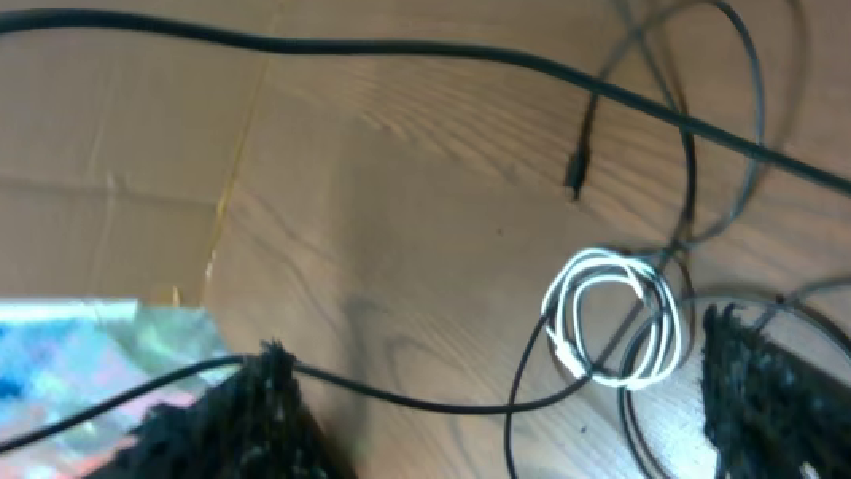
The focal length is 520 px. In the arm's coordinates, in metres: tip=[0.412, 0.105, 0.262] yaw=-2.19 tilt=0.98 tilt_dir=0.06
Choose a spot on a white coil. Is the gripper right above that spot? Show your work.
White coil: at (600, 266)
Spot straight below the gripper: (822, 351)
Offset right in the picture: about -0.139 m
Offset up in the picture: about 0.059 m
Picture right, in the arm's axes = (cos(yaw), sin(yaw)) = (cos(-2.19), sin(-2.19)) = (-0.580, -0.814)
Picture up, in the arm's axes = (-sin(yaw), cos(yaw)) = (0.814, -0.580)
Move = offset right * picture right + offset up * picture up = -0.139 * (-0.580, -0.814) + 0.059 * (0.814, -0.580) = (0.129, 0.079) m
Goal = tip + move = (0.412, 0.105) + (0.129, 0.079) = (0.541, 0.184) m
Distance to move = sqrt(0.129^2 + 0.079^2) = 0.151 m
Lined up (within 0.02 m)? 0.151 >= 0.02, so no
